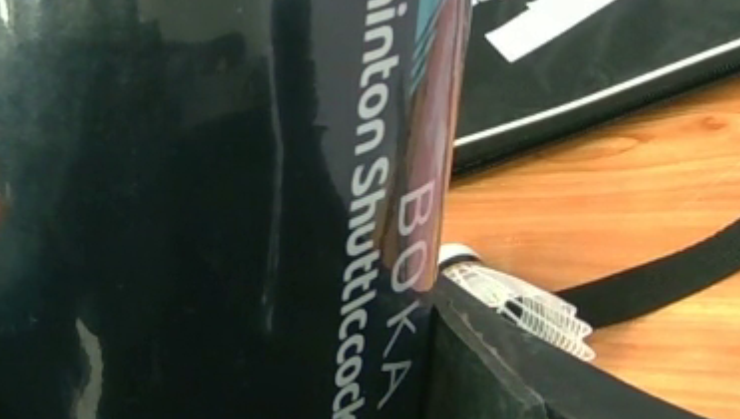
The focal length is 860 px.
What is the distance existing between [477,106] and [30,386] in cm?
37.6

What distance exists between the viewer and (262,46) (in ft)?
0.250

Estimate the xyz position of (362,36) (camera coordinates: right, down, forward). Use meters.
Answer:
(-0.001, -0.016, 0.082)

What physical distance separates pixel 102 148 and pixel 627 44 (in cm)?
39.4

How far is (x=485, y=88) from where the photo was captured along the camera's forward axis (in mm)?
451

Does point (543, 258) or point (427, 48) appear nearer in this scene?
point (427, 48)

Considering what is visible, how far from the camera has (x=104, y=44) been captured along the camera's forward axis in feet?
0.238

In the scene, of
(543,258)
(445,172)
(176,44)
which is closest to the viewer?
(176,44)

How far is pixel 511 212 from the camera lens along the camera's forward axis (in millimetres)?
424

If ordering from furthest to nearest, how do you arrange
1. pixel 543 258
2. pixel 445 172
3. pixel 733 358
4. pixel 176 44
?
pixel 543 258 → pixel 733 358 → pixel 445 172 → pixel 176 44

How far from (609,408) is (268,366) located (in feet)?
0.105

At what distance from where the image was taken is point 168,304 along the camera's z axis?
0.083m

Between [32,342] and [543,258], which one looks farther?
[543,258]

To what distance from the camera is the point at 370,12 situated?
0.266 feet

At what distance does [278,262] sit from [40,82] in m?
0.029

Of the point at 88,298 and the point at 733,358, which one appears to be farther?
the point at 733,358

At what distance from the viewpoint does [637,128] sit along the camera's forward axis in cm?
42.9

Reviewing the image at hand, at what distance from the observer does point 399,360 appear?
0.340ft

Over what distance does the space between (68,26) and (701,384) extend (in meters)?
0.330

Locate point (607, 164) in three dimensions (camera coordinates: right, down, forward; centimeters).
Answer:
(10.5, -2.1, 42.4)

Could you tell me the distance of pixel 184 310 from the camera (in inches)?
3.28

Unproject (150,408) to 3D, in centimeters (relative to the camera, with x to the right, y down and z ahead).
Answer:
(-2.2, 2.0, 8.6)

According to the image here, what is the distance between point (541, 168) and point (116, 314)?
367mm
